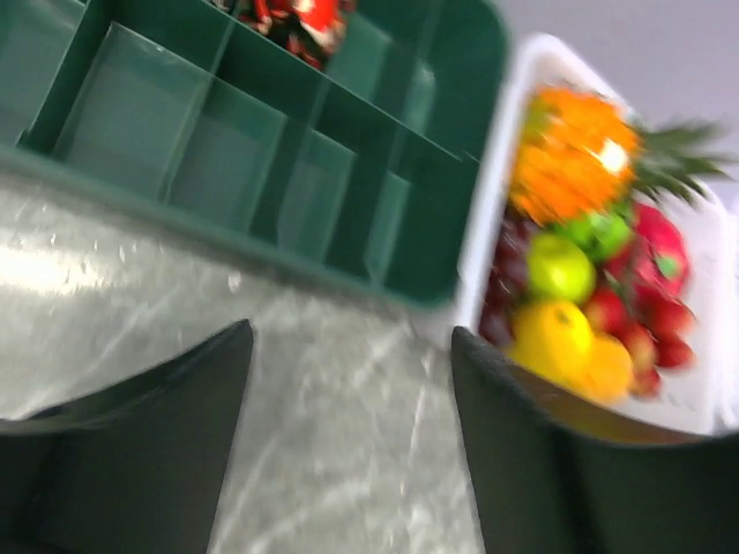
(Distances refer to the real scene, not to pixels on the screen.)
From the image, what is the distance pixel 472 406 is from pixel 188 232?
23.3 cm

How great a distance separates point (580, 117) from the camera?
0.312 meters

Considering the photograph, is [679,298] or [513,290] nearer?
[513,290]

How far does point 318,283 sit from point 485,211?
13.1 cm

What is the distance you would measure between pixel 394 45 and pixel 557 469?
1.214ft

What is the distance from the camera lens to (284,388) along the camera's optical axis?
32.1cm

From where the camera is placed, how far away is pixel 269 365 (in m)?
0.316

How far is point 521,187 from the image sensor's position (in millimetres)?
329

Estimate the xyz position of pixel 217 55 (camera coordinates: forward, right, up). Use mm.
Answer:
(256, -86, 128)

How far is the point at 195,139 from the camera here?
293 millimetres

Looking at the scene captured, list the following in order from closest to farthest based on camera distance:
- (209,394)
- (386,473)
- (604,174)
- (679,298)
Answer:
1. (209,394)
2. (604,174)
3. (386,473)
4. (679,298)

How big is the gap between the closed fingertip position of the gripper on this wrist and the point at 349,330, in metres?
0.203

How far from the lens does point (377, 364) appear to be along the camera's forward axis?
36.2cm

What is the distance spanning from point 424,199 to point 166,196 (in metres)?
0.177

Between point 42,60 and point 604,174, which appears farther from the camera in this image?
point 604,174

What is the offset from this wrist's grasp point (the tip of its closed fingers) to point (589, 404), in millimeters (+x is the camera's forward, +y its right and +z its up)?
(-67, 47, -5)

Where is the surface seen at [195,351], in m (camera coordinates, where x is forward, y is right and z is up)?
(0.114, -0.043, -0.018)

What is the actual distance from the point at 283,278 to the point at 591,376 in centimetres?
25.8

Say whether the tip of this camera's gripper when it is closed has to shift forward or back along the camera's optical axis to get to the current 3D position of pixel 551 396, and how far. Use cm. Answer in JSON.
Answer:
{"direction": "back", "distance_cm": 6.2}

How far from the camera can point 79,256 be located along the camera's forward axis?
0.851 ft

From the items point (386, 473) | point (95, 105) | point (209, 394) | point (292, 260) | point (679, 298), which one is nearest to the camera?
point (209, 394)

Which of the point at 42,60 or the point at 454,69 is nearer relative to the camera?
the point at 42,60

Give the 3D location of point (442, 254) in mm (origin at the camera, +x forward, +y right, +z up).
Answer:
(311, 51, 18)

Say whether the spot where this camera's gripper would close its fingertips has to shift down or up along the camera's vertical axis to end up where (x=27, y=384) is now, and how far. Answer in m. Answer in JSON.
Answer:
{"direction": "down", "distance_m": 0.040}

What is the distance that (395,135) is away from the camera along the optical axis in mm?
309

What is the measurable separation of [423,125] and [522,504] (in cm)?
34.4

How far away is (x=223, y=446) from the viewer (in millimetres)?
120
